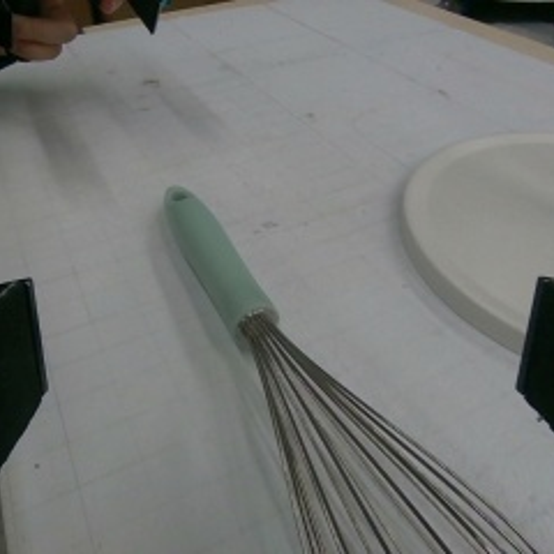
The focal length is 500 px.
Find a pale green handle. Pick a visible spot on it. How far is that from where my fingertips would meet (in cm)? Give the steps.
Where the fingertips would meet: pixel (265, 305), depth: about 11.2 cm
Pale green handle: pixel (238, 296), depth: about 21.2 cm
Forward = object depth - fingertip depth = 21.2 - 11.2 = 10.0 cm
Right of the fingertips: about -0.3 cm
Down from the fingertips: about 0.2 cm
Straight-line distance = sqrt(forward^2 + right^2 + down^2) = sqrt(10.0^2 + (-0.3)^2 + 0.2^2) = 10.0 cm
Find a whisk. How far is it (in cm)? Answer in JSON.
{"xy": [379, 502], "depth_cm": 17.3}
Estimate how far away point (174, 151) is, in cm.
36.2
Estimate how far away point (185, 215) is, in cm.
26.7
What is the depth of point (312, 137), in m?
0.368
